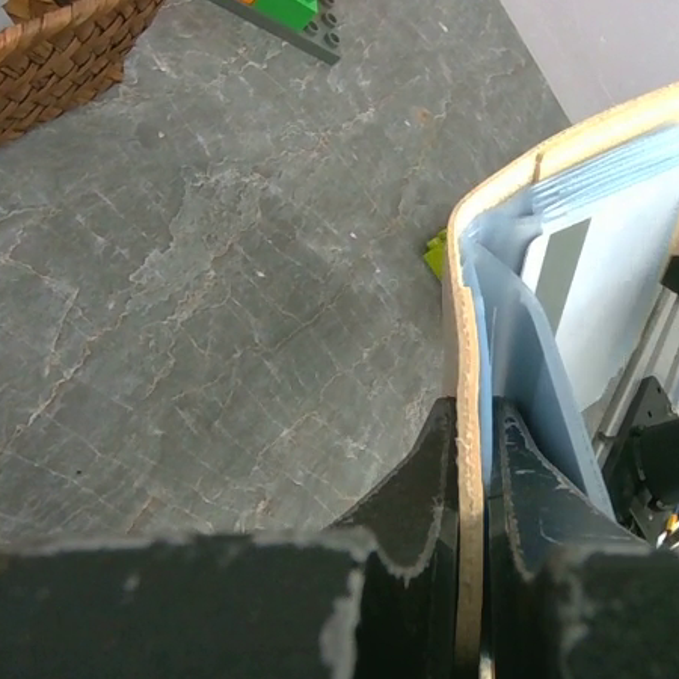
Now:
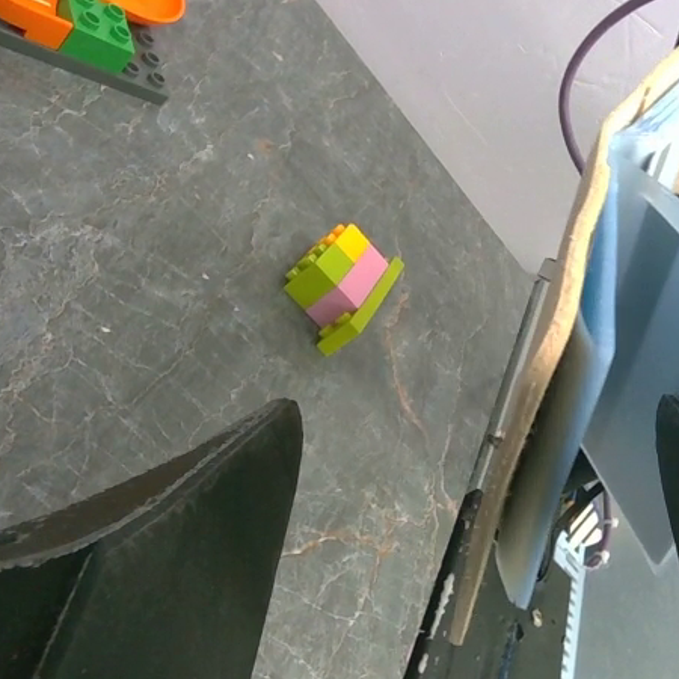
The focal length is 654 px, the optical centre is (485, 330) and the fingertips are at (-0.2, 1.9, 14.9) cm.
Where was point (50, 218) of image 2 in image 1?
[225, 162]
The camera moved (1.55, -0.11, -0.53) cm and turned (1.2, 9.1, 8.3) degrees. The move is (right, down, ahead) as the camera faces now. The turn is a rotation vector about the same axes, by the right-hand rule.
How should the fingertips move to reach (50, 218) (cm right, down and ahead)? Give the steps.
In image 1: (225, 162)
Lens distortion: small, but there's too little parallax to triangulate reliably
Depth ≈ 29.9 cm
Right of the camera ≈ -20.1 cm
Down from the camera ≈ -5.2 cm
From the fingertips = (right, down, depth) − fingertips = (-20.1, -5.2, 29.9) − (-0.2, 1.9, 14.9) = (-19.9, -7.1, 15.0) cm
Between the fingers? no
